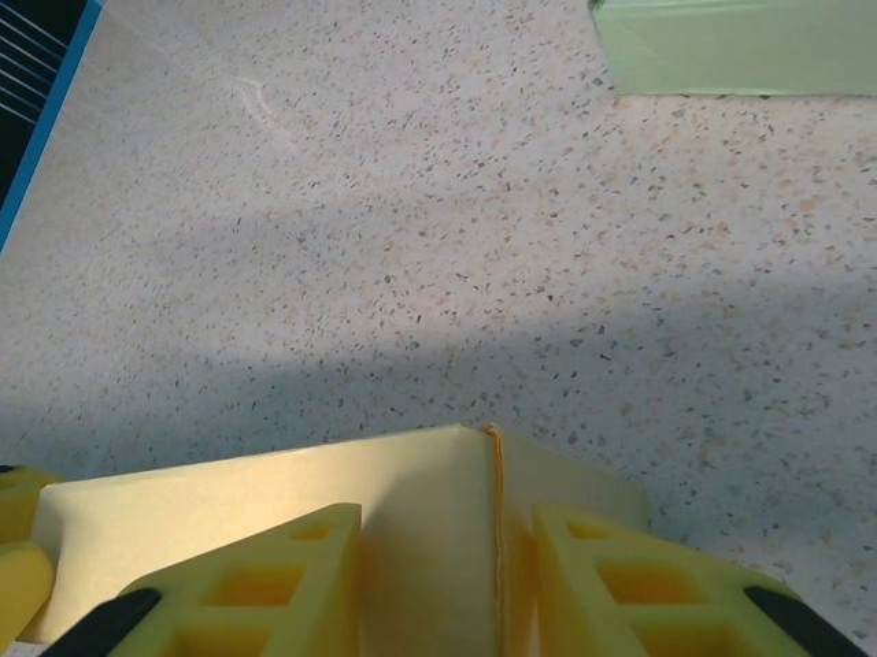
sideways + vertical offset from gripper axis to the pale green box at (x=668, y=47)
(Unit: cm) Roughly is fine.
Shift 8 cm right and 8 cm up.

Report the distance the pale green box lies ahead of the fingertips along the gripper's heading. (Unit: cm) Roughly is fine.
14 cm in the pointing direction.

